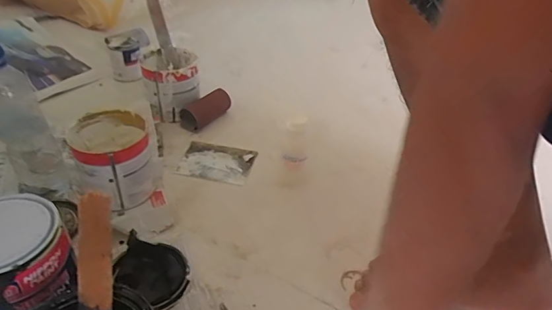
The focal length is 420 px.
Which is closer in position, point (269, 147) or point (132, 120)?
point (132, 120)

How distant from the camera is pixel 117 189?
1.881 feet

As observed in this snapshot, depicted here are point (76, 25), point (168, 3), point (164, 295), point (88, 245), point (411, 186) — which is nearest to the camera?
point (411, 186)

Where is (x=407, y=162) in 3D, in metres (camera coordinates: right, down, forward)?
(0.093, 0.005, 0.299)

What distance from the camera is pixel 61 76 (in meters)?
0.901

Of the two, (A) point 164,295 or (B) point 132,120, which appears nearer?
(A) point 164,295

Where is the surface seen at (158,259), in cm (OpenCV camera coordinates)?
(-14.8, 13.2, 53.3)

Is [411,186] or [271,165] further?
[271,165]

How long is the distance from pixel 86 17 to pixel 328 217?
0.924 meters

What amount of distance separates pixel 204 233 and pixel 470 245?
0.361 m

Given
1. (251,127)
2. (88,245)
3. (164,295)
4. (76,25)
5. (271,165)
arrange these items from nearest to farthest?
1. (88,245)
2. (164,295)
3. (271,165)
4. (251,127)
5. (76,25)

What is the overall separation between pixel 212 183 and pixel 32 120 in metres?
0.263

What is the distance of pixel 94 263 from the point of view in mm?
343

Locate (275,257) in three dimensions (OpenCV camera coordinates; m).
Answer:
(0.000, 0.135, 0.553)

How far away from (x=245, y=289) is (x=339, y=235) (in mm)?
158

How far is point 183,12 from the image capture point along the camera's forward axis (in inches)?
49.51

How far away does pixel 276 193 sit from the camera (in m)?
0.650

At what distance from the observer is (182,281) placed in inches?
19.84

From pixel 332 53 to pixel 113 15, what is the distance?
582mm

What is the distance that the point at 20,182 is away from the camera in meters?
0.592

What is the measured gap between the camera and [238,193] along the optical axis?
642 millimetres

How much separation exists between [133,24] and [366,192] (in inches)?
34.25

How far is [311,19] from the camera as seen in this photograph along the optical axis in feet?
4.377
